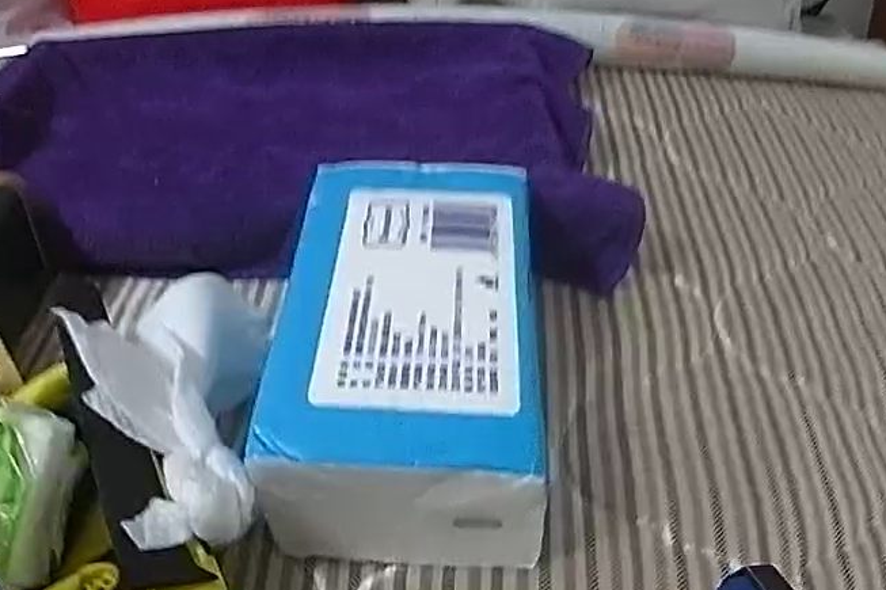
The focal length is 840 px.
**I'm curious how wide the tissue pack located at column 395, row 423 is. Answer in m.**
The tissue pack located at column 395, row 423: about 0.086 m.

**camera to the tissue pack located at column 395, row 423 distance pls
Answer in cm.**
About 24.4 cm from the camera.

